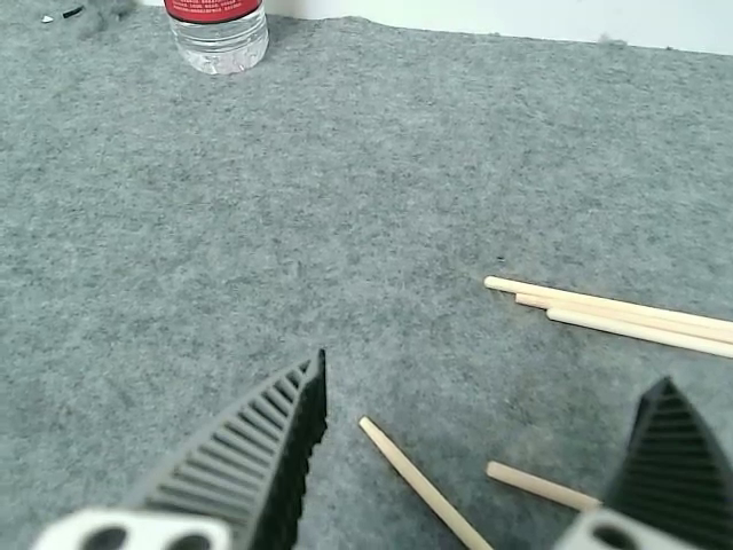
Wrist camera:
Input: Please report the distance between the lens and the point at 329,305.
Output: 20.8 cm, roughly.
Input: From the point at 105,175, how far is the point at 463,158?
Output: roughly 17.6 cm
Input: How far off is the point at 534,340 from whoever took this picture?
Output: Around 19.8 cm.
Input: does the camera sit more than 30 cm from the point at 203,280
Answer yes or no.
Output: no
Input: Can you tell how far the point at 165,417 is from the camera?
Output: Somewhere near 18.3 cm.
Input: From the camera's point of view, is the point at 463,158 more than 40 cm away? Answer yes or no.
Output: no
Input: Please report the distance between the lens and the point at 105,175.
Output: Maybe 25.4 cm.
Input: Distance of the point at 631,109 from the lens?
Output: Depth: 28.1 cm.
